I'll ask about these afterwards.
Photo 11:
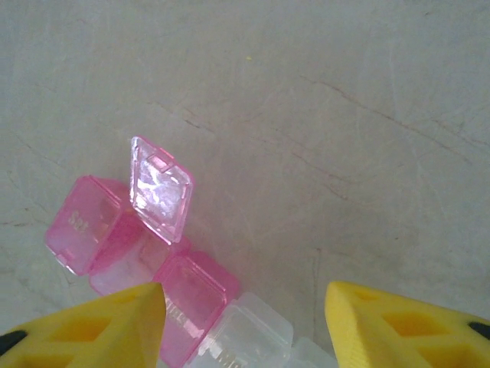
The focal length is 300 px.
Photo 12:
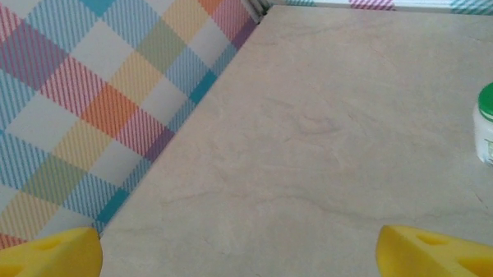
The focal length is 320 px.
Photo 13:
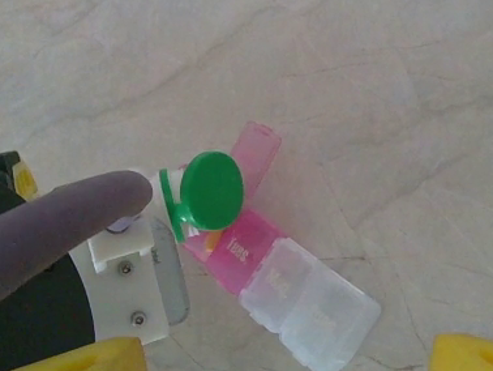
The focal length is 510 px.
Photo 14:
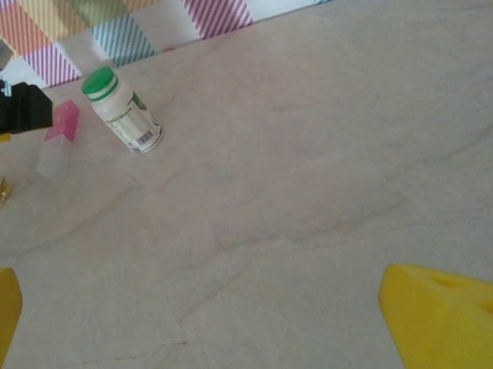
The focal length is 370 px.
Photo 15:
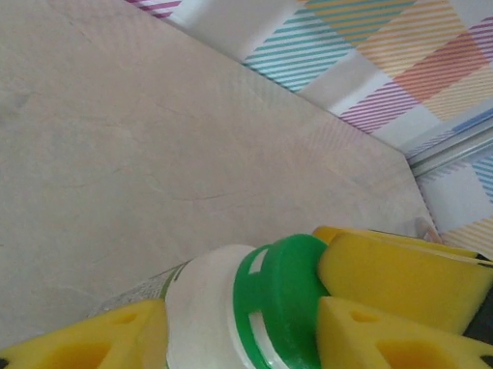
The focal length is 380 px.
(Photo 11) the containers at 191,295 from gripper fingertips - 0.033 m
